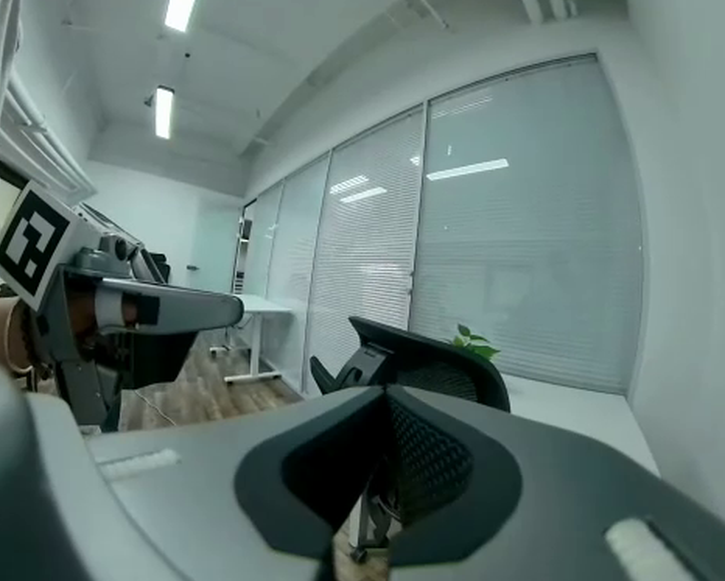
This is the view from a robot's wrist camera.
Between the spot at pixel x=296, y=359 and the spot at pixel x=403, y=228, what's the distance?
A) 19.1 feet B) 5.3 feet C) 10.0 feet D) 36.2 feet
=> B) 5.3 feet
Is the spot at pixel x=395, y=302 or is the spot at pixel x=321, y=111 the farther one from the camera?
A) the spot at pixel x=321, y=111 B) the spot at pixel x=395, y=302
=> A) the spot at pixel x=321, y=111
Which one is closer to the lens, the spot at pixel x=375, y=296 or the spot at pixel x=542, y=243, in this image?
A) the spot at pixel x=542, y=243 B) the spot at pixel x=375, y=296
=> A) the spot at pixel x=542, y=243
The spot at pixel x=403, y=228 vs the spot at pixel x=252, y=206, which is nearer the lens?
A) the spot at pixel x=252, y=206 B) the spot at pixel x=403, y=228
=> B) the spot at pixel x=403, y=228
Depth reading at the spot at pixel x=296, y=359?
A) 7.2 feet B) 3.8 feet
=> A) 7.2 feet
Straight-line distance, the spot at pixel x=321, y=111 to the spot at pixel x=395, y=302?
A) 14.3 feet B) 7.7 feet
=> B) 7.7 feet
